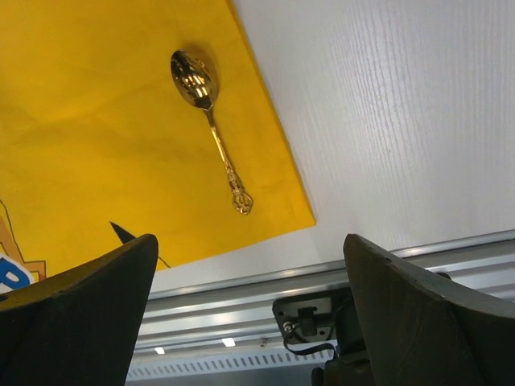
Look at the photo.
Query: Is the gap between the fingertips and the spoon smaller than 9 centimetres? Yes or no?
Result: no
